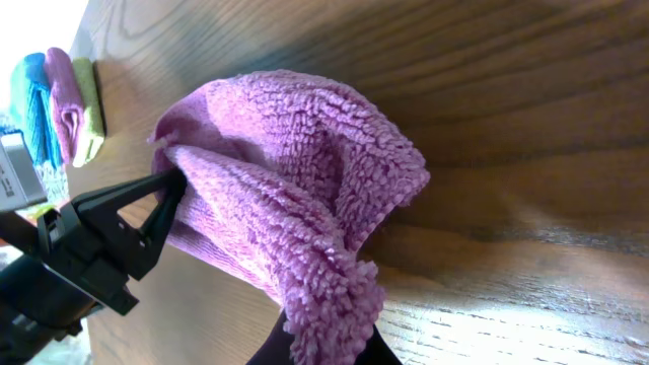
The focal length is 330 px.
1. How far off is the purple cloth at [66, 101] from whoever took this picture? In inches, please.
17.6 inches.
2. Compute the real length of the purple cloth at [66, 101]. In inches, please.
6.2 inches.
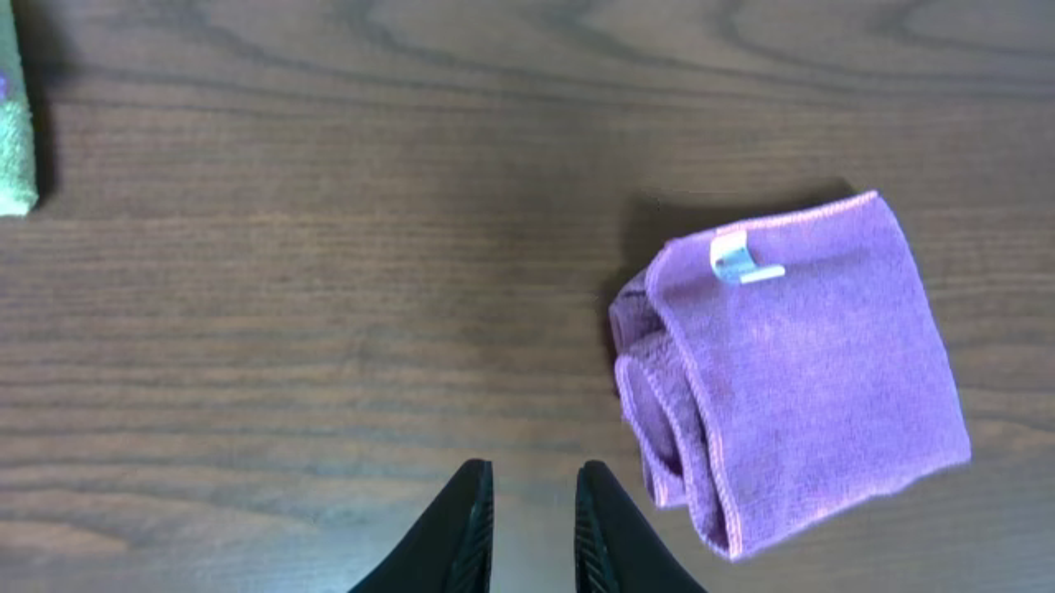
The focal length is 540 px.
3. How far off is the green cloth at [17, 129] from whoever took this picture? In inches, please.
8.9 inches.
